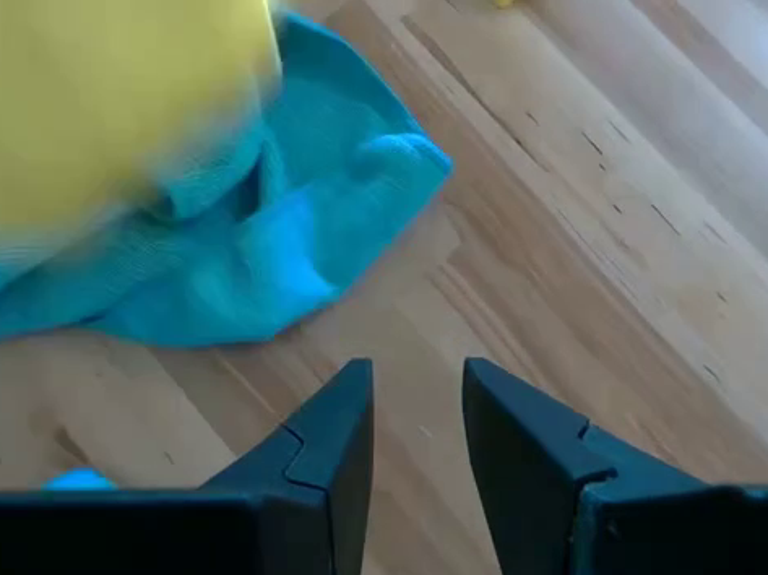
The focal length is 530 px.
**Need to align with the teal towel at 280,215: what's my horizontal and vertical correction? [metres] Leave out the unit. Positive means right and up.**
(-0.048, +0.012)

**Measured only along the gripper's pointing direction, how far away from the fingertips is the teal towel at 280,215? [metres] Leave out the unit.**
0.103

